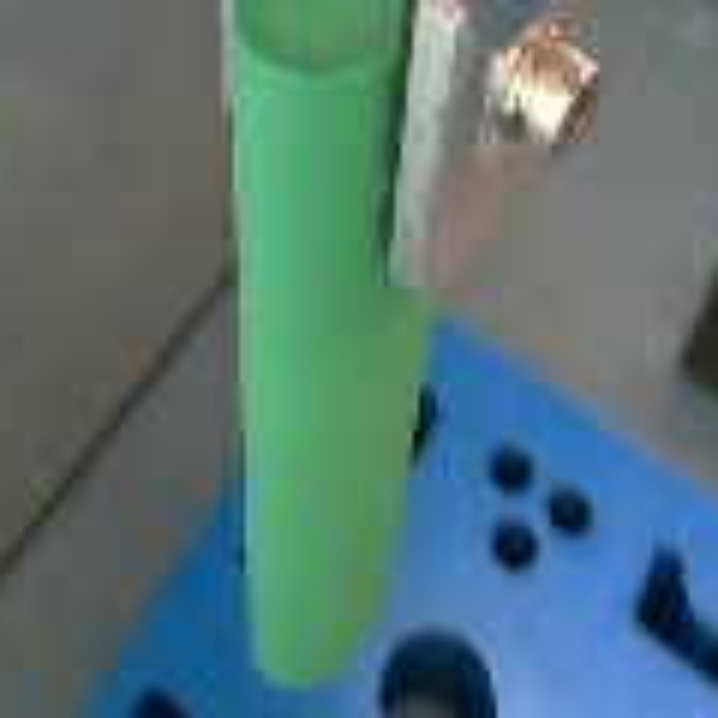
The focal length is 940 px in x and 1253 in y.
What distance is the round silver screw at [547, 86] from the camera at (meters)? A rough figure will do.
0.11 meters.
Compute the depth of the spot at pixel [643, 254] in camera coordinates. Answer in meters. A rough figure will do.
0.52 meters.
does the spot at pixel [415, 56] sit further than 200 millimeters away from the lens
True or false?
False.
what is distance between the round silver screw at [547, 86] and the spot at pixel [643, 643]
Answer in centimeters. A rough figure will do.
29 centimeters.
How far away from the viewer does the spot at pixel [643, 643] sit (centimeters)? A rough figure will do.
36 centimeters.
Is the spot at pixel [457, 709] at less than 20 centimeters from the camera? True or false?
False.
